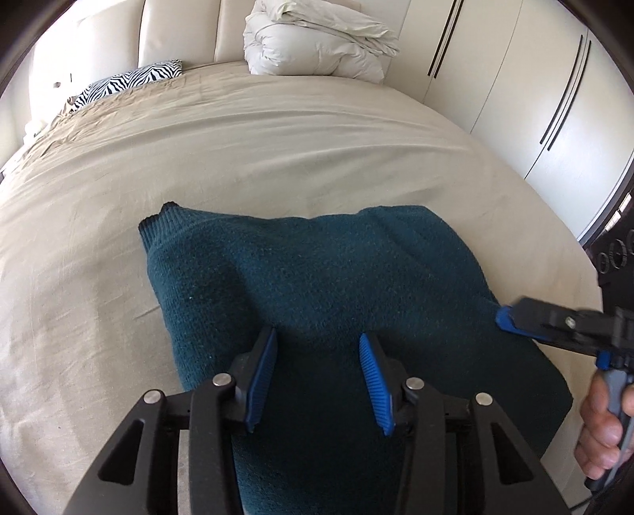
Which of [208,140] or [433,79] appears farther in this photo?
[433,79]

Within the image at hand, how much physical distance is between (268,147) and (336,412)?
0.984ft

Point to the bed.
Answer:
(277, 138)

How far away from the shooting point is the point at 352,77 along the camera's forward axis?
804 mm

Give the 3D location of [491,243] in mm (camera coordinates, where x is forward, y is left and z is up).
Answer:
(253, -226, 39)

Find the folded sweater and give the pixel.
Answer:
[317,285]

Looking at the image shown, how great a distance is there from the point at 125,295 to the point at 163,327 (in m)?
0.045

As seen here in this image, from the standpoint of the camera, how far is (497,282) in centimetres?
21.3

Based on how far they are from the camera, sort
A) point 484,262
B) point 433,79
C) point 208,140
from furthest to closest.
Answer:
point 433,79 > point 208,140 > point 484,262

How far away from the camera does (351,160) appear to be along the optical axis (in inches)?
11.63

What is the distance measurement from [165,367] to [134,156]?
296 millimetres

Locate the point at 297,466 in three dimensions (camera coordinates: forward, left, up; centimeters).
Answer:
(8.6, 0.9, -9.0)

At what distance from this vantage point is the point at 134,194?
7.66 inches

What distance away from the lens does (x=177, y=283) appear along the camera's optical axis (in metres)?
0.126

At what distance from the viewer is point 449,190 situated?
307 mm

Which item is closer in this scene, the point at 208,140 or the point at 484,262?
the point at 484,262

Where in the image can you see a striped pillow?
(130, 79)

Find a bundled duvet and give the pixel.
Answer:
[317, 40]

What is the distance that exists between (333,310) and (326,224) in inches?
3.09

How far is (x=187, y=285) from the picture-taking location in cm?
12.6

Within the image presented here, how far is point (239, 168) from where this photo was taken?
244mm
